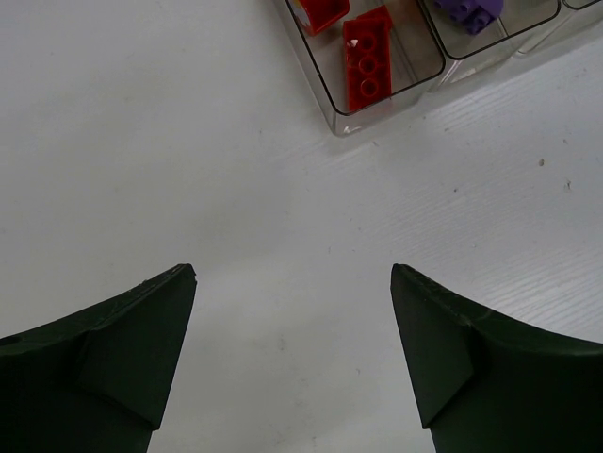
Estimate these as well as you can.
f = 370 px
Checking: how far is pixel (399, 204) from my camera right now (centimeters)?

29.4 centimetres

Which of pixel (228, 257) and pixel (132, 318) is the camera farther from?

Pixel (228, 257)

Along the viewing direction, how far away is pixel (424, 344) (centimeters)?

10.9 centimetres

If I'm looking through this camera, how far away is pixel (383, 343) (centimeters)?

29.5 centimetres

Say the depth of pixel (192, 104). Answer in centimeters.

30.2 centimetres

